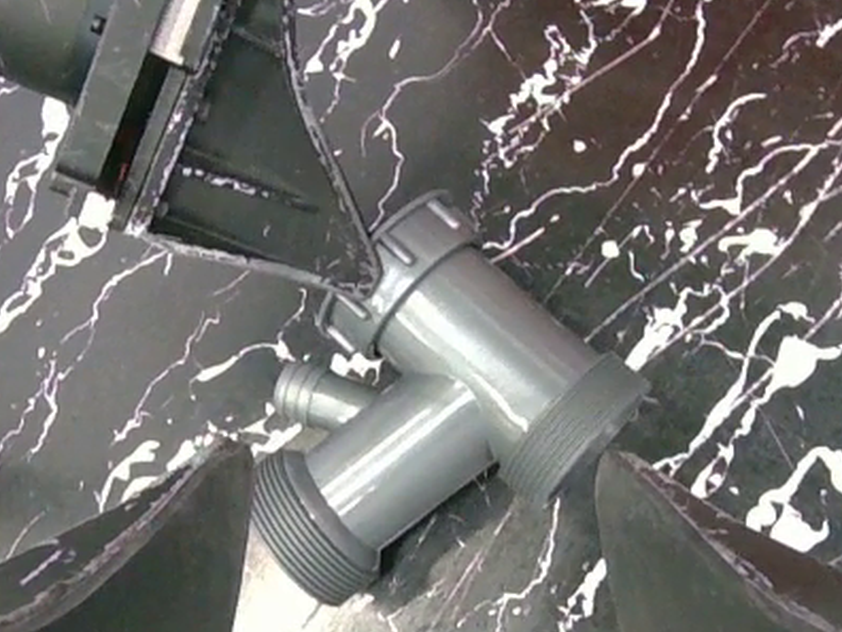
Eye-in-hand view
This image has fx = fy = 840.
the threaded end fitting seen at (592, 413) lateral offset from jaws = right: 2.2 inches
jaw tips to the threaded end fitting seen at (592, 413) forward along the tool axis = 2.9 inches
the grey T-shaped pipe fitting seen at (502, 384) horizontal side vs hand = right
end effector approach distance the grey T-shaped pipe fitting seen at (502, 384) = 3.4 inches
